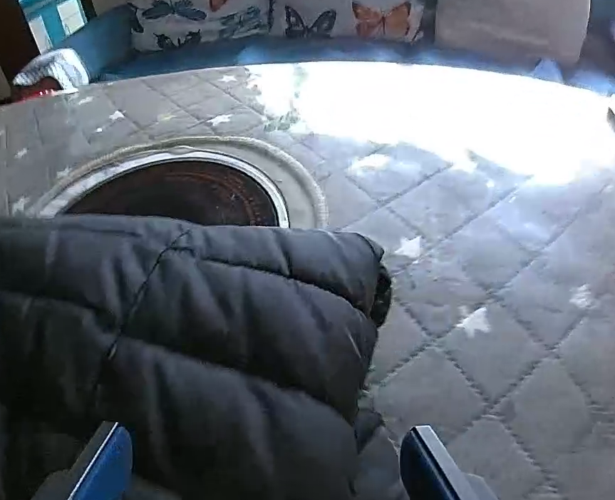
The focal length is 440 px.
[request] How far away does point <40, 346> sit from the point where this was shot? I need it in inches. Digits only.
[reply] 5.5
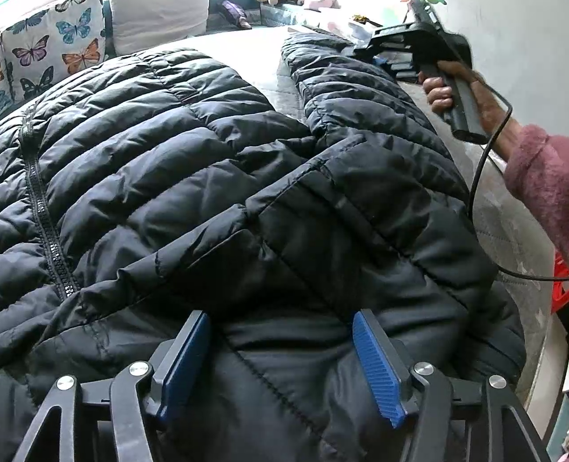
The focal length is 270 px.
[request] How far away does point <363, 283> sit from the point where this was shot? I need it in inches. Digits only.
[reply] 5.7
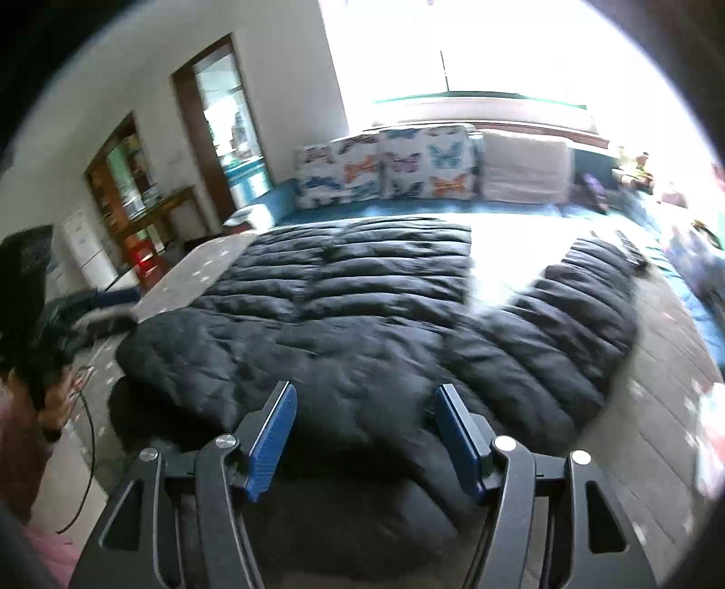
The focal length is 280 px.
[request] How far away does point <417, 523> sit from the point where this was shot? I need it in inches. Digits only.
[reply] 4.7
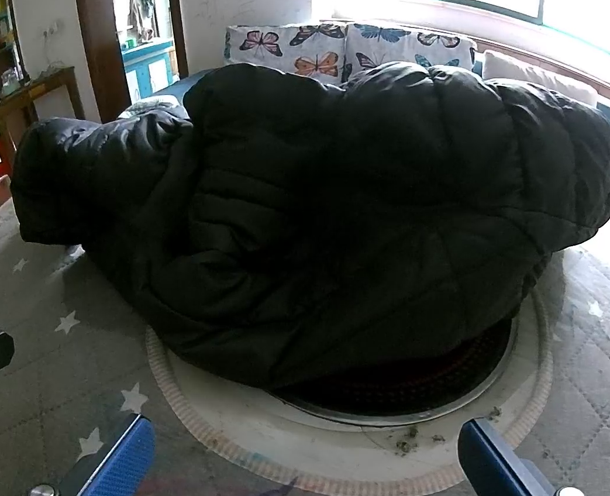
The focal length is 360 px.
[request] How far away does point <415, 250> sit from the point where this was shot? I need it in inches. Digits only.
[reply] 7.3
